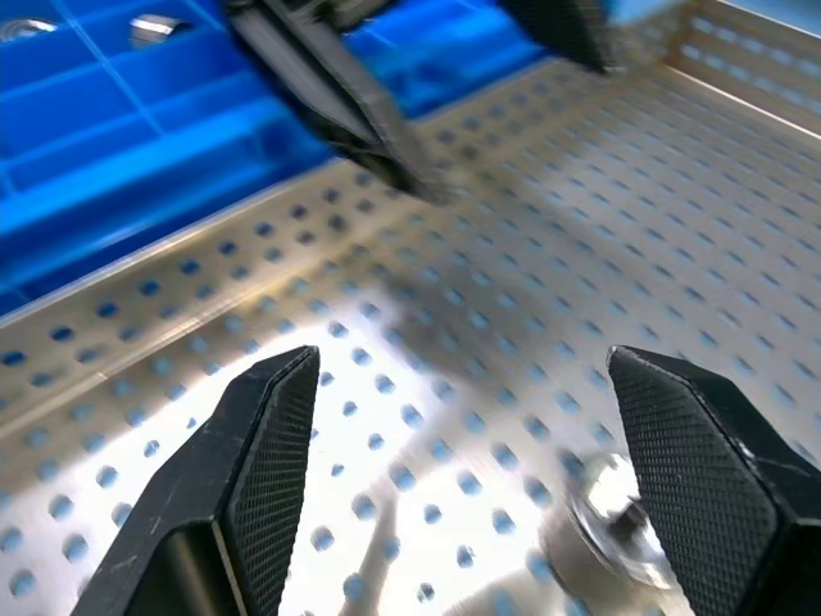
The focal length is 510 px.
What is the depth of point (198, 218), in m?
0.181
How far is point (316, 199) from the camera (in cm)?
20.1
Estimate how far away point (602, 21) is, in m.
0.139
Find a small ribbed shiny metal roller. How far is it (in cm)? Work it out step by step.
Pixel: (149, 28)
Edge pixels: (131, 33), (185, 20)
Span in pixels = sqrt((185 - 131)^2 + (33 - 20)^2) = 56 px
Physical span ≈ 2.7 cm
Depth = focal length * physical span / span in pixels = 510 * 2.7 / 56 = 24.6 cm
